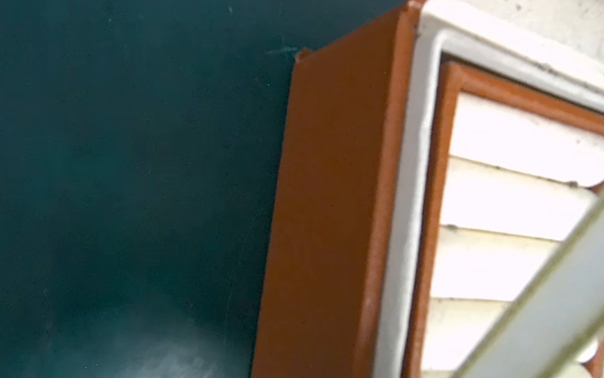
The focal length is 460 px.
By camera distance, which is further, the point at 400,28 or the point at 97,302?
the point at 97,302

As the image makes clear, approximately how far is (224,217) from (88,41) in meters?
0.055

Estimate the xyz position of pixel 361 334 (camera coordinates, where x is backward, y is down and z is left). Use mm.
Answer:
(-87, 26, -12)

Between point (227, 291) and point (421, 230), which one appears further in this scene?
point (227, 291)

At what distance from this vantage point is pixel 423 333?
88 millimetres

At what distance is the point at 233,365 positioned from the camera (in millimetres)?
139

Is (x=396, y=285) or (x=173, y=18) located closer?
(x=396, y=285)

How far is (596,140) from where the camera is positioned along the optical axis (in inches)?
4.43

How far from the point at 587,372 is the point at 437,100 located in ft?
0.255

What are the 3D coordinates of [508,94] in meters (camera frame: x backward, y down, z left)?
(-0.098, -0.019, -0.045)

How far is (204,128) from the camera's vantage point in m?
0.134

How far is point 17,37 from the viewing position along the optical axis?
0.116 m

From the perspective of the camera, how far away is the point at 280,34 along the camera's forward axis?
141 mm

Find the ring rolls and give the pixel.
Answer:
(519, 203)

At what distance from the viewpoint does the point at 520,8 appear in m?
0.101

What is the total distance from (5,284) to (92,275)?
0.019 metres

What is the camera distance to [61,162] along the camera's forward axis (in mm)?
120
